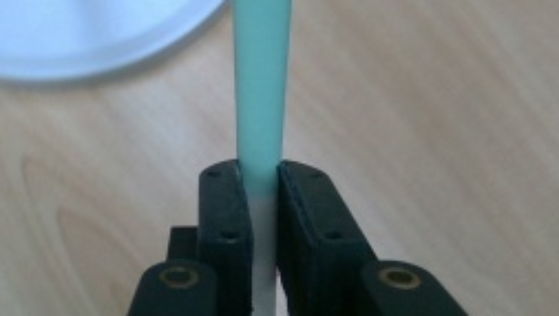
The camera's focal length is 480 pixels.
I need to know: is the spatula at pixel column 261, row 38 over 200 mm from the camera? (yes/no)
no
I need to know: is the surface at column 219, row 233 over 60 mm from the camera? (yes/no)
yes
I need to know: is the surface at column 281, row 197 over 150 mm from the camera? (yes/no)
no
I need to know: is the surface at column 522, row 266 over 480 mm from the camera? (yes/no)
no
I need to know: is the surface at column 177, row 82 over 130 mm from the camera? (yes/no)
yes
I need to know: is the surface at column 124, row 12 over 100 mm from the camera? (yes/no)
yes
